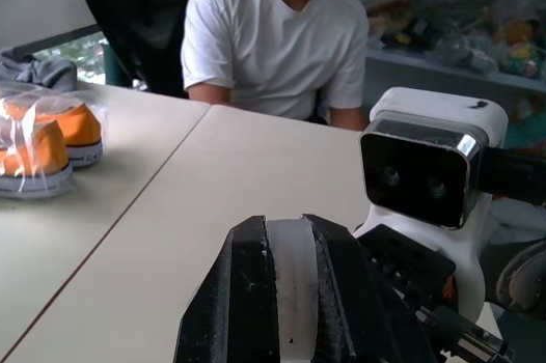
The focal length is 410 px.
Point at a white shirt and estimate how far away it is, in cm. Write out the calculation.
Position in the image: (274, 31)
Edge pixels: (186, 23), (365, 46)
Apparent span = sqrt((365 - 186)^2 + (46 - 23)^2) = 180 px
Real span ≈ 44.7 cm
Distance from the camera = focal length * real span / apparent span = 410 * 44.7 / 180 = 101.8 cm
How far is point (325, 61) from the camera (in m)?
1.00
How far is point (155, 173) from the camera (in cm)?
51.3
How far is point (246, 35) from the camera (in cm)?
92.7
